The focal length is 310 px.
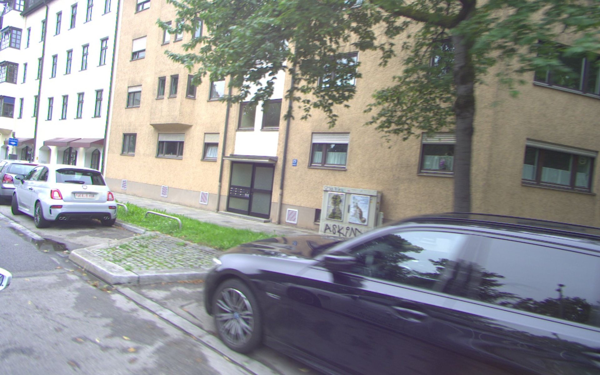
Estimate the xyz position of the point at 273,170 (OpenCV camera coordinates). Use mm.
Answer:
(-1119, -997, 12608)

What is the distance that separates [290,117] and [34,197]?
6.68 m

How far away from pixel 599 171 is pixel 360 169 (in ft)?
23.3

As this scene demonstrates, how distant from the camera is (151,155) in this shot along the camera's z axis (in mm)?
17126

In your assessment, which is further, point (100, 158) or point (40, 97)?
point (40, 97)

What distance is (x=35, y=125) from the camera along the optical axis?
88.0 ft

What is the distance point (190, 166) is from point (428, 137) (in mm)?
11088

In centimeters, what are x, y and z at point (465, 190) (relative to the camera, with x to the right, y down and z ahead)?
(247, -7, 464)

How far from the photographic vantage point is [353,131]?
1072 centimetres

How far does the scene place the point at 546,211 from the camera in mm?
8984

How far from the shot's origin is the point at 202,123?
49.4 ft

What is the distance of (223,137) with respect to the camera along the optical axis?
14199 millimetres

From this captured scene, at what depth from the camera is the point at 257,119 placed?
13.3m

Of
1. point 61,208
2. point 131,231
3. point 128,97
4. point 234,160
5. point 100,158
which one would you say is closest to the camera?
point 61,208

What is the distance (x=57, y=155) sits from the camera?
2402 centimetres

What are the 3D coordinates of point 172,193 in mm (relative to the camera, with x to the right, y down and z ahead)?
(-6719, -104, 16024)

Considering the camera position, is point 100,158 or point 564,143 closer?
point 564,143

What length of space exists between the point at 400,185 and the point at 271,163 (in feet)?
17.5

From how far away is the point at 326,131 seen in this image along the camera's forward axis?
11.3 metres

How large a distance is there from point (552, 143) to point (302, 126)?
789 centimetres

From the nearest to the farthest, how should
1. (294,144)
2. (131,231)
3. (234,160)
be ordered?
1. (131,231)
2. (294,144)
3. (234,160)

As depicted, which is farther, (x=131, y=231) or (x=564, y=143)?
(x=564, y=143)

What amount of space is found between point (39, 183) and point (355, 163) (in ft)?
28.6
